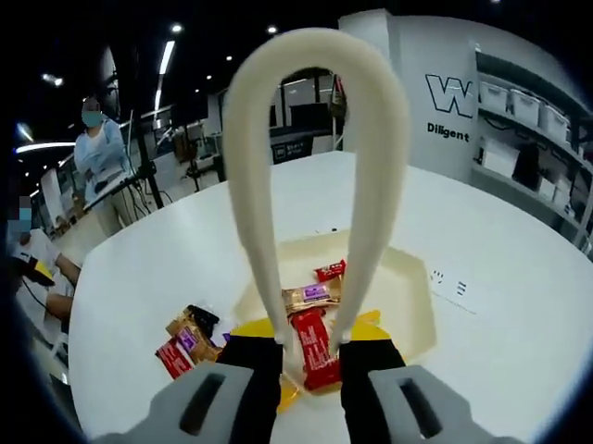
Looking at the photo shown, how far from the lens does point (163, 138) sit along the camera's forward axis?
2955 millimetres

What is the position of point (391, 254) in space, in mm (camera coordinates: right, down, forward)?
(111, 31, 239)

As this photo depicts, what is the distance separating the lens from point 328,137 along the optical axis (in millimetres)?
2278

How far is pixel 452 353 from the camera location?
133 millimetres

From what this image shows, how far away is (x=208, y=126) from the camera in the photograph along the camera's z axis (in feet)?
12.66

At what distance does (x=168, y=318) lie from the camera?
0.619 ft

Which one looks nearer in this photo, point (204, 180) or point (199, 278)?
point (199, 278)

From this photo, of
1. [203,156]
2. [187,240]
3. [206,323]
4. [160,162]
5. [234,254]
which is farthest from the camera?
[203,156]

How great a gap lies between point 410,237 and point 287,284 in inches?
8.81

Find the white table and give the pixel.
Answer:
(501,361)

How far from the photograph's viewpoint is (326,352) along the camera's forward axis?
0.14 m

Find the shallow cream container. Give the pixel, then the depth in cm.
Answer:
[412,301], 18.9 cm

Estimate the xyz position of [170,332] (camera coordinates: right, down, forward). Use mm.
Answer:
(-157, 117, 162)

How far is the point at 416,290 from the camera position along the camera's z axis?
0.19 metres

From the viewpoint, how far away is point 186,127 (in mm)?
1915

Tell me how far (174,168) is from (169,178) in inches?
8.92

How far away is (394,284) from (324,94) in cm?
353.8

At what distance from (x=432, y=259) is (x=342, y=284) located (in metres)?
0.16

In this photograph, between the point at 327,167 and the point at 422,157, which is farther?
the point at 422,157
